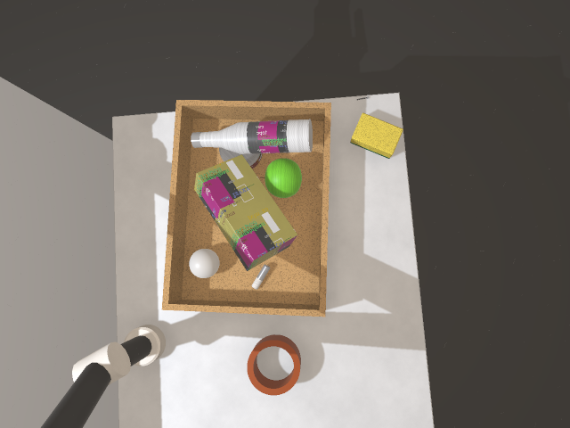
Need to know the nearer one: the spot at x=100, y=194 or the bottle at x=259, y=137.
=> The bottle at x=259, y=137.
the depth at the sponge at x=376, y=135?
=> 75.8 centimetres.
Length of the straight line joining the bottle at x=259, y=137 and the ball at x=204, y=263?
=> 25.7 centimetres.
